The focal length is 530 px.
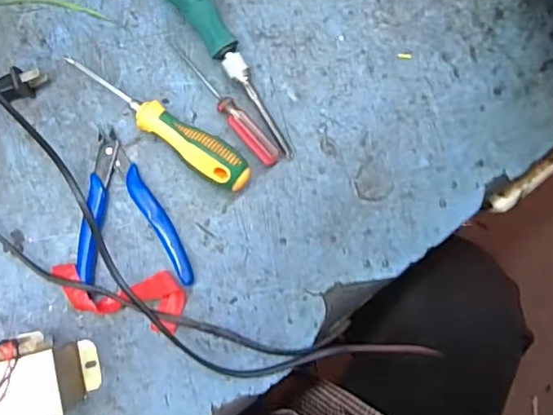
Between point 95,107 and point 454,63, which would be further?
point 454,63

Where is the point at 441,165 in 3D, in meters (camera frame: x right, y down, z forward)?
(0.108, -0.030, 0.401)

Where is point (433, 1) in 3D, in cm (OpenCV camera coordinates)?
(10.9, -15.1, 41.8)

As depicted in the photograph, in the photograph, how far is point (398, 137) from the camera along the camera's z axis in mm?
401

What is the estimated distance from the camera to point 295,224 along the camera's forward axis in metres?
0.39

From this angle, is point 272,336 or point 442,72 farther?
point 442,72

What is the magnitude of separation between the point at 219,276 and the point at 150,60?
0.546 ft

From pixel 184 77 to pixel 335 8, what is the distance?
0.399 ft

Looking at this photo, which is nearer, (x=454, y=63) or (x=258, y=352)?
(x=258, y=352)

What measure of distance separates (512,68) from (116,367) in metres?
0.35

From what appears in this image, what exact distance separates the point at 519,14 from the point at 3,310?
425 mm

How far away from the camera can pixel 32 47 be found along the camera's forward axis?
1.225 ft

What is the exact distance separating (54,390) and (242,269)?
0.479ft

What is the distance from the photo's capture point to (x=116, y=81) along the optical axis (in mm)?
379

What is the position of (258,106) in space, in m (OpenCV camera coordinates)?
(-0.016, -0.072, 0.385)

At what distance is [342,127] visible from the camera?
1.307 feet

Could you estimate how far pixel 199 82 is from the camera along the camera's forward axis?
1.265ft

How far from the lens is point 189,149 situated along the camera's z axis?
35.4 cm

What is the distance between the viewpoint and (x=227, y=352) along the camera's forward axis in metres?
0.36

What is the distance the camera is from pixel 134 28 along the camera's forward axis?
0.39 metres

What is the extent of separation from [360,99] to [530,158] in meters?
0.12
